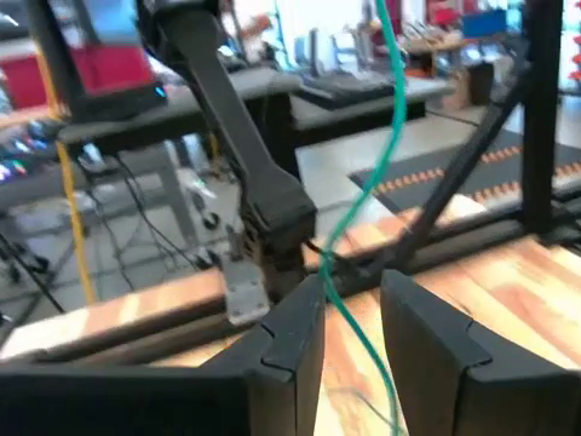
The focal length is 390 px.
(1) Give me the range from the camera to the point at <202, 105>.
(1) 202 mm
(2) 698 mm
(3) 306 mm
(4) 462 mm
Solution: 4
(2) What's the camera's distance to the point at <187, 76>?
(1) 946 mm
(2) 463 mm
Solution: 2
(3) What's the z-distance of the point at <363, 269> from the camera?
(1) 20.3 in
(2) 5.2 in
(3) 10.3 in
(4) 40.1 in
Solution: 1
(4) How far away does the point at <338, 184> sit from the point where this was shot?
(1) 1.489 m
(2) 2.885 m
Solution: 2
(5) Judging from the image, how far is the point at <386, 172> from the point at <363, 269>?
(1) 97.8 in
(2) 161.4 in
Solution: 1
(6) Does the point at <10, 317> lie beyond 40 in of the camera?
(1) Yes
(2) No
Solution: 1
